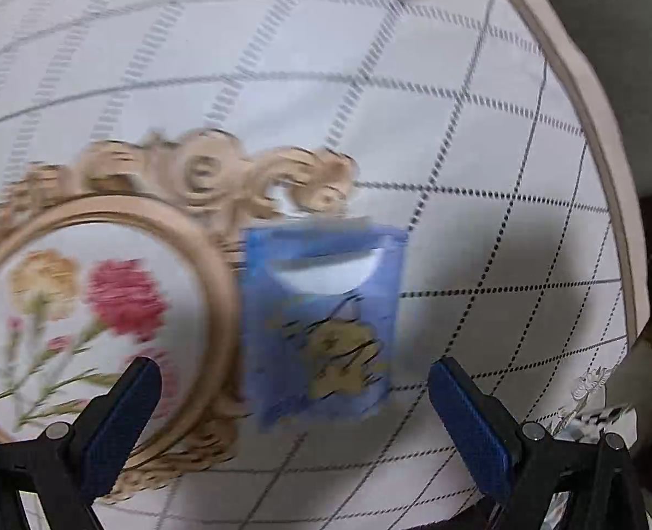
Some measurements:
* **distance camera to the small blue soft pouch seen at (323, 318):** 0.147 m.
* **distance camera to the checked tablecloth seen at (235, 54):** 0.128 m.
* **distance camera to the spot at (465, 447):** 0.077 m.
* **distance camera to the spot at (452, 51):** 0.143 m.
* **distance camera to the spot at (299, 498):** 0.167 m.
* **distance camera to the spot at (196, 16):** 0.121 m.
